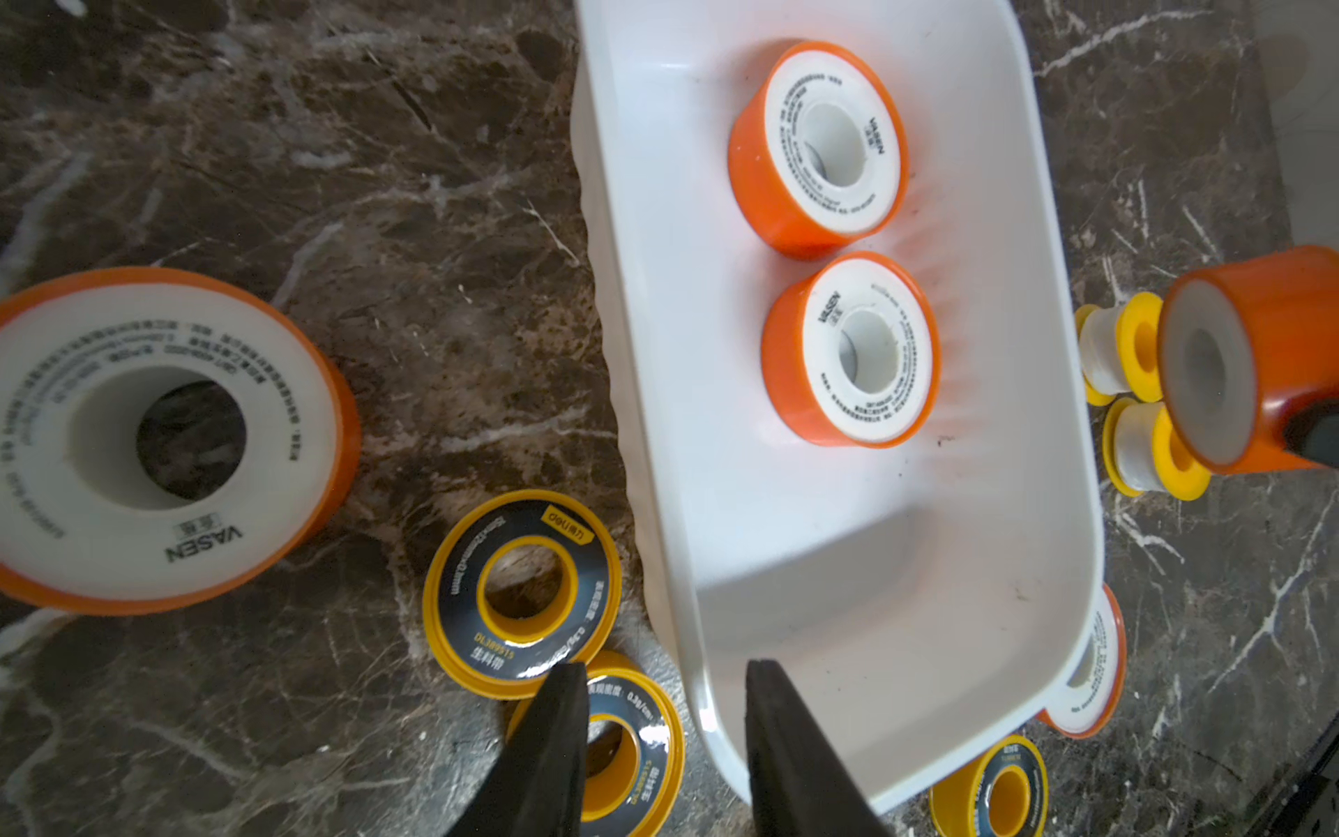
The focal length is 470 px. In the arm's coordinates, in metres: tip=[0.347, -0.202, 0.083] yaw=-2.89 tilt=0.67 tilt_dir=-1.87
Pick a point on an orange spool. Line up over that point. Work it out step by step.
Orange spool: at (848, 333)
Spot straight below the gripper: (596, 606)
Offset right in the picture: about 0.101 m
Offset up in the picture: about 0.090 m
Picture right, in the arm's axes = (cos(yaw), sin(yaw)) = (cos(-2.89), sin(-2.89)) = (-0.969, -0.249)
Picture up, in the arm's axes = (-sin(yaw), cos(yaw)) = (0.249, -0.969)
Move = offset right * picture right + offset up * picture up = 0.101 * (-0.969, -0.249) + 0.090 * (0.249, -0.969) = (-0.075, -0.112) m
Goal = tip + move = (0.347, -0.202) + (-0.075, -0.112) = (0.272, -0.314) m
Distance to move = sqrt((-0.075)^2 + (-0.112)^2) = 0.135 m
Lined up to begin with (within 0.02 m)? 0.135 >= 0.02, so no
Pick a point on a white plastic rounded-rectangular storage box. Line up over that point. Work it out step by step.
White plastic rounded-rectangular storage box: at (904, 568)
Spot straight below the gripper: (596, 606)
Offset right in the picture: about 0.144 m
Offset up in the picture: about -0.003 m
Picture right, in the arm's axes = (cos(yaw), sin(yaw)) = (cos(-2.89), sin(-2.89)) = (-0.969, -0.249)
Picture up, in the arm's axes = (-sin(yaw), cos(yaw)) = (0.249, -0.969)
Move = offset right * picture right + offset up * picture up = 0.144 * (-0.969, -0.249) + (-0.003) * (0.249, -0.969) = (-0.140, -0.033) m
Goal = tip + move = (0.347, -0.202) + (-0.140, -0.033) = (0.207, -0.235) m
Distance to move = sqrt((-0.140)^2 + (-0.033)^2) = 0.144 m
Lined up to begin with (within 0.02 m)? 0.144 >= 0.02, so no
